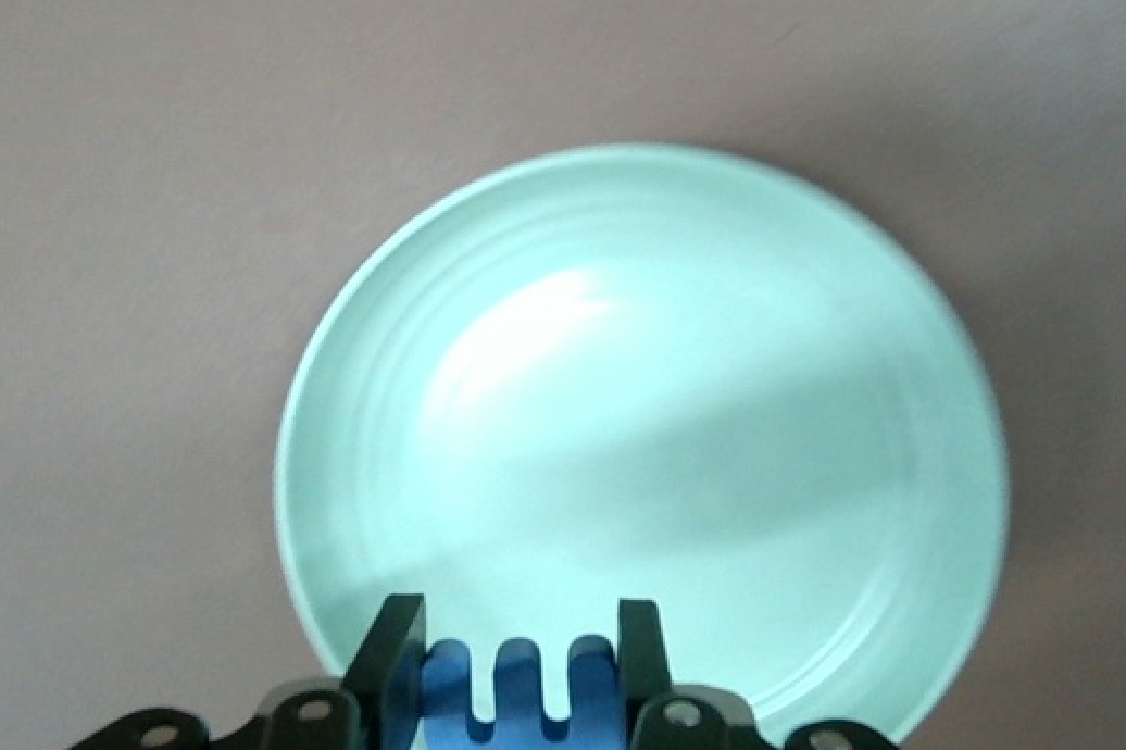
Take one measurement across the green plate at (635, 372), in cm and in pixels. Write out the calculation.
Actual size ≈ 19.5 cm
Edge pixels: (288, 405), (1005, 469)
Size in the image = √((1005 − 288)² + (469 − 405)²) = 720 px
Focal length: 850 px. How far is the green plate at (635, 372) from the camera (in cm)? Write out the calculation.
Depth = focal length × actual size ÷ size in the image = 850 × 19.5 ÷ 720 = 23.0 cm
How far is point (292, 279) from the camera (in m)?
0.256
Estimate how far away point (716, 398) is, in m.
0.246
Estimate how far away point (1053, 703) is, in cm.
25.6
